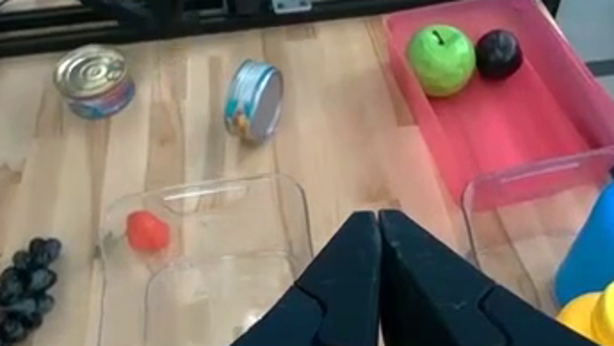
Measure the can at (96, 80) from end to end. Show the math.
Physical span ~ 7.6 cm
Edges: (64, 97), (126, 66)
Span in pixels = sqrt((126 - 64)**2 + (97 - 66)**2) = 69 px
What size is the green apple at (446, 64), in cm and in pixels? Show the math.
Physical span ~ 8.0 cm
Edges: (427, 26), (459, 90)
Span in pixels = sqrt((459 - 427)**2 + (90 - 26)**2) = 72 px
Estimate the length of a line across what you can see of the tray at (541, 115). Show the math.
Physical span ~ 19.7 cm
Edges: (412, 111), (580, 59)
Span in pixels = sqrt((580 - 412)**2 + (111 - 59)**2) = 176 px
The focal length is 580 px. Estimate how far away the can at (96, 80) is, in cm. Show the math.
Depth = focal length * physical span / span in pixels = 580 * 7.6 / 69 = 63.9 cm
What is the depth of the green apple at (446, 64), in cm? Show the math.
Depth = focal length * physical span / span in pixels = 580 * 8.0 / 72 = 64.4 cm
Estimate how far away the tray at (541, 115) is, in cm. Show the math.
Depth = focal length * physical span / span in pixels = 580 * 19.7 / 176 = 64.9 cm
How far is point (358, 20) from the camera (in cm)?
79.4
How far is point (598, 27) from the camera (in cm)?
213.2
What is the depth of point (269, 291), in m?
0.537
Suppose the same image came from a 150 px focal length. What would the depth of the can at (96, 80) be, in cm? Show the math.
Depth = focal length * physical span / span in pixels = 150 * 7.6 / 69 = 16.5 cm
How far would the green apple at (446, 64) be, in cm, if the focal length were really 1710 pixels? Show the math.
Depth = focal length * physical span / span in pixels = 1710 * 8.0 / 72 = 190.0 cm
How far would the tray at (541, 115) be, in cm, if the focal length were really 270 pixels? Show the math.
Depth = focal length * physical span / span in pixels = 270 * 19.7 / 176 = 30.2 cm
